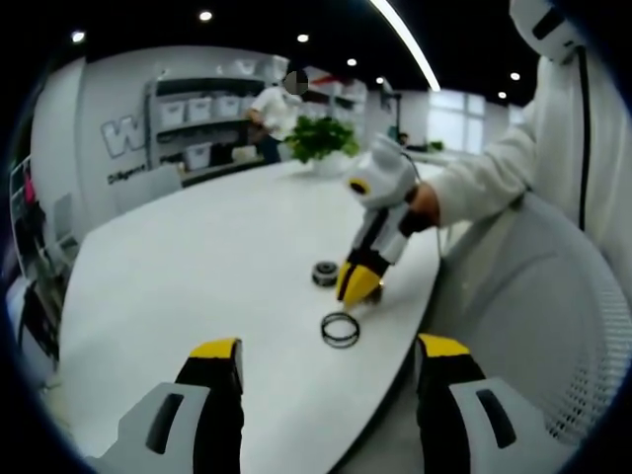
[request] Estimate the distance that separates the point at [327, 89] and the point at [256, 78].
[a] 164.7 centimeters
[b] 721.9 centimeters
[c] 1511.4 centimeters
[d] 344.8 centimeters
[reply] a
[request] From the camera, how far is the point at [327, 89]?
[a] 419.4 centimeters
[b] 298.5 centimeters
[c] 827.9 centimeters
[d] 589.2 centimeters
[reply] b
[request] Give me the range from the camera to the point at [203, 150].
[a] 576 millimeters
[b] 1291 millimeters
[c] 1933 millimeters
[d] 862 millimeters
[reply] c
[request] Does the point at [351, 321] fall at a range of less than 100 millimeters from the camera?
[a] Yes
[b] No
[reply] b
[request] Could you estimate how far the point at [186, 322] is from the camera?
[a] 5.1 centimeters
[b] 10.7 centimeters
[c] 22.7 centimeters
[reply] c
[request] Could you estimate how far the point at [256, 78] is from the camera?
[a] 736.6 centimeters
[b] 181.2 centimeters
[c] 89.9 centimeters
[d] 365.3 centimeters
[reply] b
